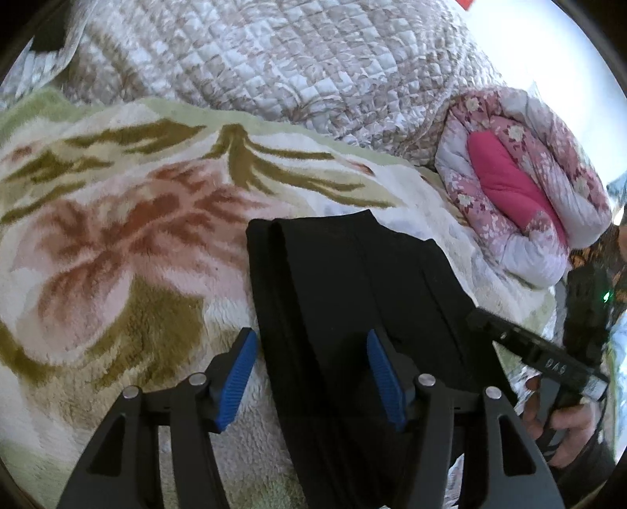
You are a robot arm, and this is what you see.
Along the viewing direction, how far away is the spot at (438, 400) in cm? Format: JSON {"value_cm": 6.1}
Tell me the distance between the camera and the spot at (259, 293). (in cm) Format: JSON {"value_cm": 14.1}
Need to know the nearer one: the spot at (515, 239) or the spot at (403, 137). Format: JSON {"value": "spot at (515, 239)"}
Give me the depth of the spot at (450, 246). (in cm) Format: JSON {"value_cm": 31.7}
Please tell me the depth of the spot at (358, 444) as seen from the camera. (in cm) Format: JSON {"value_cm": 8.9}
